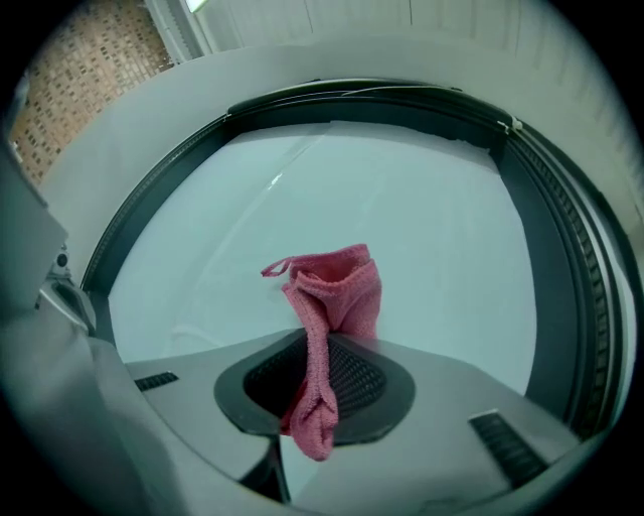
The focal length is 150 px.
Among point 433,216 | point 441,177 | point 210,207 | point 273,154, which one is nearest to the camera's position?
point 433,216

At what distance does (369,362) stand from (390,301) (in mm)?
74

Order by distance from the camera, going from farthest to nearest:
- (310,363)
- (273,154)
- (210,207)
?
(273,154) > (210,207) > (310,363)

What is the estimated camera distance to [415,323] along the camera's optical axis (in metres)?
0.113

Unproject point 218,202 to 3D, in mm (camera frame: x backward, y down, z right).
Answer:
(-245, -104, -192)

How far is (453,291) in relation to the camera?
116 mm

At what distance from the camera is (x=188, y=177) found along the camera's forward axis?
351 mm

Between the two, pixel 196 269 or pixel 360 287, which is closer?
pixel 360 287

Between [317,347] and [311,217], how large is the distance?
0.142 meters

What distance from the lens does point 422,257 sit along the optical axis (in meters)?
0.137

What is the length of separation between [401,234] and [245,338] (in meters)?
0.195

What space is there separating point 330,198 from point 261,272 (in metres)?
0.128

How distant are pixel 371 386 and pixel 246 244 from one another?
0.628 ft

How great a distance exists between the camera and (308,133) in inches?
12.49

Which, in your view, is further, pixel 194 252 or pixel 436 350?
pixel 194 252

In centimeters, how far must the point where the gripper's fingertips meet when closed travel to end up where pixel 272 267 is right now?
8.3

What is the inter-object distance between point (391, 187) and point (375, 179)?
0.027 meters

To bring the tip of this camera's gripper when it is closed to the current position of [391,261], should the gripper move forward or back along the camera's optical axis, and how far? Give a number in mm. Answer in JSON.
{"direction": "forward", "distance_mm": 35}

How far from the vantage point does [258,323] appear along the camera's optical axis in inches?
5.39

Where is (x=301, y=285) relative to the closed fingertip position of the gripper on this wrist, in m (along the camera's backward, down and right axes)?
(-0.006, -0.032, -0.008)

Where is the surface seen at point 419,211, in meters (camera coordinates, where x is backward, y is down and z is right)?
(-0.162, -0.056, 0.118)

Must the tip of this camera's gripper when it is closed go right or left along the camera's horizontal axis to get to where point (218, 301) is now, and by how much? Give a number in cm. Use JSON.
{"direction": "left", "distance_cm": 11.2}

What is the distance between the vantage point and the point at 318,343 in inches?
3.89

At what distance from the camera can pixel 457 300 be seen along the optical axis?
0.112 metres

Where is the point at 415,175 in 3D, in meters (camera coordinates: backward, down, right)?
(-0.190, -0.122, 0.140)

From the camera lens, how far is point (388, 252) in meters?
0.146
